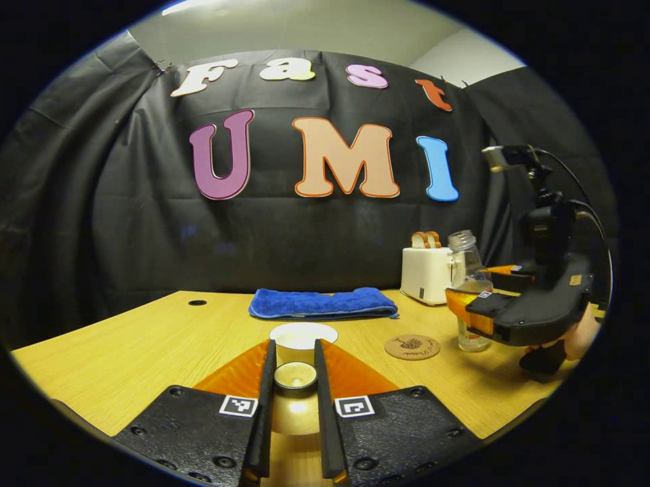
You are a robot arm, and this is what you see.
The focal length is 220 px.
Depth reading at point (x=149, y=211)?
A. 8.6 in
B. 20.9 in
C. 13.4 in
B

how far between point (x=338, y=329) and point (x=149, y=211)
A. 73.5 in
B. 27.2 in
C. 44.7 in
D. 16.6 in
B

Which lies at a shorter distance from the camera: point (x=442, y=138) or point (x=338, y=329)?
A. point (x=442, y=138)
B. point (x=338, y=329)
B

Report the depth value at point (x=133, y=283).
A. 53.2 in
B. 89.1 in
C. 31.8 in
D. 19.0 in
D

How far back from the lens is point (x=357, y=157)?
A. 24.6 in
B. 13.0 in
A

